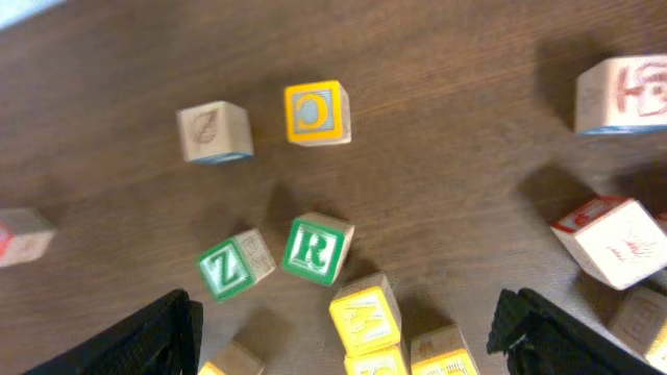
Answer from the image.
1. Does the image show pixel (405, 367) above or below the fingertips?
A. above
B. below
B. below
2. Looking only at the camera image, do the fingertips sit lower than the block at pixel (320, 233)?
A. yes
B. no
A. yes
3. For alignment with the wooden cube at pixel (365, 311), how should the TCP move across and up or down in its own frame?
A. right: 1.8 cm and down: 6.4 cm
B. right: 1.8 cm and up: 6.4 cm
A. right: 1.8 cm and down: 6.4 cm
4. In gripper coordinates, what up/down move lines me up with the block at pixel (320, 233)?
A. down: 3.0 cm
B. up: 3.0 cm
A. down: 3.0 cm
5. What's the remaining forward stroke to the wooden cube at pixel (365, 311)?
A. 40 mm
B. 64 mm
B. 64 mm
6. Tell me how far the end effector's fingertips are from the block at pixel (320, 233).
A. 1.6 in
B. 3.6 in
B. 3.6 in
